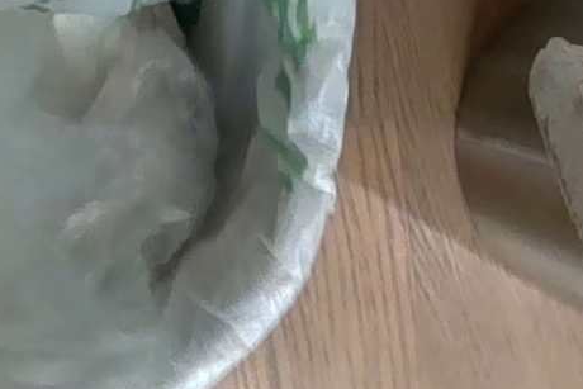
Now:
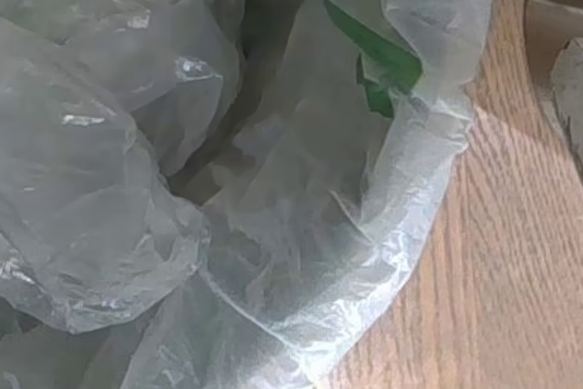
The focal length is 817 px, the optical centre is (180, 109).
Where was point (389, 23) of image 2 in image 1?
[290, 140]
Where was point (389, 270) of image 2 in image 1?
[292, 279]
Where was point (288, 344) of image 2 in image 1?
[235, 326]
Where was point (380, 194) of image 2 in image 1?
[284, 233]
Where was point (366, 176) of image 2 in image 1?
[277, 224]
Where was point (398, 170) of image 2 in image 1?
[295, 221]
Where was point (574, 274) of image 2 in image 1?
[513, 369]
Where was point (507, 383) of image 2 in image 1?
out of view
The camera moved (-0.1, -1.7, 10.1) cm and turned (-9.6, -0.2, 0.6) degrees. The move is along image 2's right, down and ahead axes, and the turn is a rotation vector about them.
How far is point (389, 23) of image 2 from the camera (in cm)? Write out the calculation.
Match in image 1: (290, 140)
Lens distortion: small
With the camera's turn undone = (290, 140) rotated by (9.6, 0.2, -0.6) degrees = (293, 1)
Parallax in x = 293 - 389 = -96 px
Pixels from centre = 293 - 180 = 113 px
Depth = (focal length * move right - pixels from centre * move ahead) / parallax = (817 * (-0.1) - 113 * 10.1) / (-96) = (-81.7 - 1141.3) / (-96) = -1223 / (-96) = 12.7 cm
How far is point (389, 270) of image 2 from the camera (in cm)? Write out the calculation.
Match in image 1: (292, 279)
Lens distortion: small
With the camera's turn undone = (292, 279) rotated by (9.6, 0.2, -0.6) degrees = (294, 139)
Parallax in y = 139 - 270 = -131 px
Pixels from centre = 139 - 109 = 30 px
Depth = (focal length * move down - pixels from centre * move ahead) / parallax = (817 * (-1.7) - 30 * 10.1) / (-131) = (-1388.9 - 303) / (-131) = -1691.9 / (-131) = 12.9 cm
